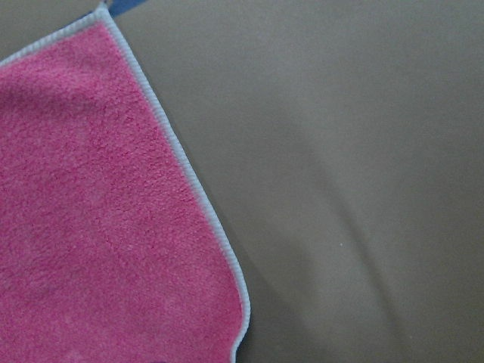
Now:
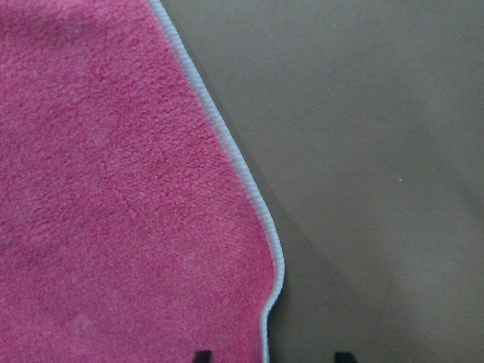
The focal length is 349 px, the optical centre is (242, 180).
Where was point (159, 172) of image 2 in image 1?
[147, 228]
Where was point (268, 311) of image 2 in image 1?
[236, 347]
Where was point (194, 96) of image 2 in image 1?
[178, 166]
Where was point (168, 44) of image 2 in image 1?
[157, 123]
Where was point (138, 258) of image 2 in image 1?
[126, 301]
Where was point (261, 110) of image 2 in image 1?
[233, 179]
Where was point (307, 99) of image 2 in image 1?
[269, 172]
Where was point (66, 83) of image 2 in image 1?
[68, 151]
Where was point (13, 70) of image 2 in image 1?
[20, 138]
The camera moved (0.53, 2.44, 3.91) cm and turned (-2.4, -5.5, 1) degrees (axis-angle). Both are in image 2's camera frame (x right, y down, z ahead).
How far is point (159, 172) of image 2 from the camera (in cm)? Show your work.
Match in image 1: (147, 228)
Lens distortion: small
Corrected for the turn = (147, 228) rotated by (2.4, 5.5, -1) degrees = (183, 214)
Shift in y = 214 − 172 = 42 px
Pixels from centre = 214 − 180 = 34 px
Depth = (focal length × move down − pixels from centre × move ahead) / shift = (349 × 2.44 − 34 × 3.91) / 42 = (851.56 − 132.94) / 42 = 718.62 / 42 = 17.1 cm
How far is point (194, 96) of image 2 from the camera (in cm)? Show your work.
Match in image 1: (178, 166)
Lens distortion: small
Corrected for the turn = (178, 166) rotated by (2.4, 5.5, -1) degrees = (212, 152)
Shift in y = 152 − 96 = 56 px
Pixels from centre = 152 − 180 = -28 px
Depth = (focal length × move down − pixels from centre × move ahead) / shift = (349 × 2.44 − (-28) × 3.91) / 56 = (851.56 − (-109.48)) / 56 = 961.04 / 56 = 17.2 cm
